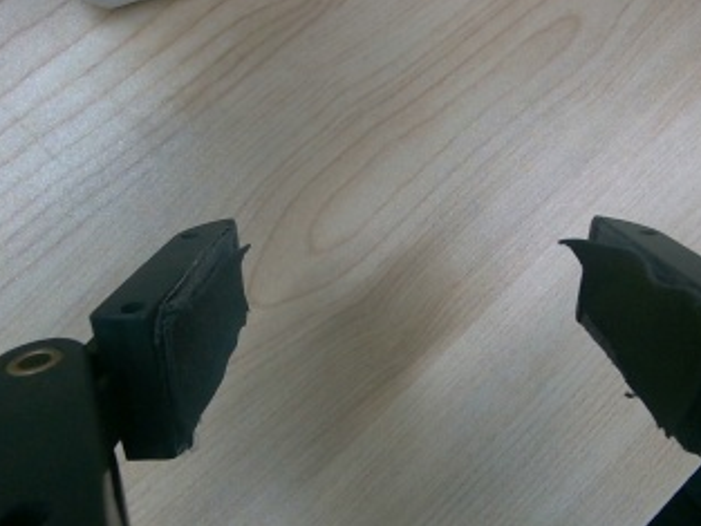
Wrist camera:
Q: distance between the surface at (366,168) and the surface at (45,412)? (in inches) 4 inches.
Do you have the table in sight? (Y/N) Y.
